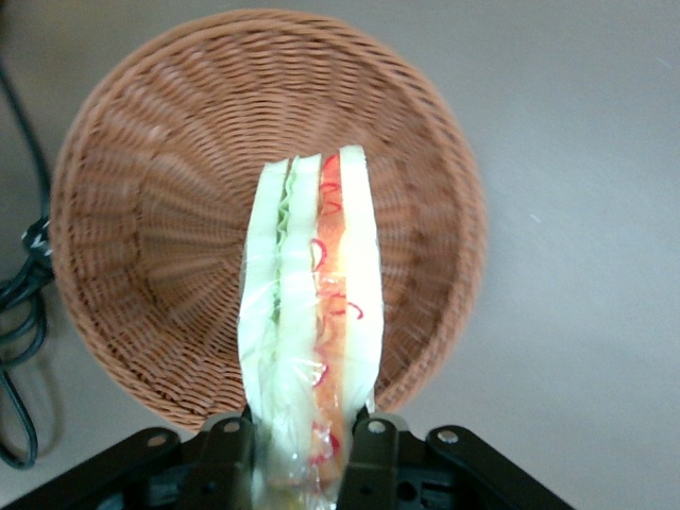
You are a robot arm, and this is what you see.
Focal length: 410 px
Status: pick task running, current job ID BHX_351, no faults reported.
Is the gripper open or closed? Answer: The gripper is partly open, with its jaws apart on either side of the sandwich.
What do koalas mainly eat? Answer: Eucalyptus leaves
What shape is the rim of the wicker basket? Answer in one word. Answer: Round
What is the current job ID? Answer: BHX_351
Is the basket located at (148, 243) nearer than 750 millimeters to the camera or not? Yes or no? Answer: Yes.
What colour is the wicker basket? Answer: The wicker basket is brown.
